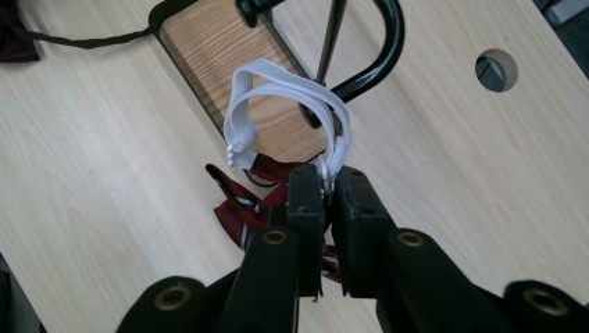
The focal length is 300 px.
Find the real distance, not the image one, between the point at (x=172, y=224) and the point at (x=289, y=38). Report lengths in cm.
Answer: 22.2 centimeters
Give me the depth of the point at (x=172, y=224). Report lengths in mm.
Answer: 289 millimeters
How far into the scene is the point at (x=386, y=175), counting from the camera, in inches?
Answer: 12.2 inches
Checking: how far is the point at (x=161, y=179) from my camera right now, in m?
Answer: 0.292 meters
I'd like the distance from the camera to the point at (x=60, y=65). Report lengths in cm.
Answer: 29.5 centimeters
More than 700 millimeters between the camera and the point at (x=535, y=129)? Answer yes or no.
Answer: no
